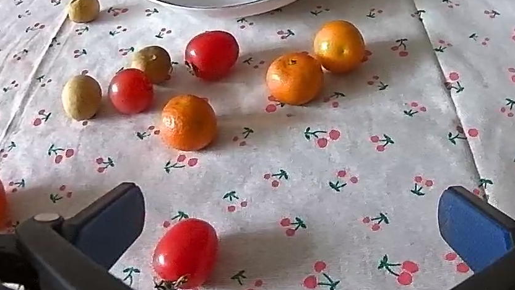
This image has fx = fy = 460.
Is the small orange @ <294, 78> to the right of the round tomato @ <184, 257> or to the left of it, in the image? right
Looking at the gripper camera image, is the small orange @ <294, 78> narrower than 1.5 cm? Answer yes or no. no
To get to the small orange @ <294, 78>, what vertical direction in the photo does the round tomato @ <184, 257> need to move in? up
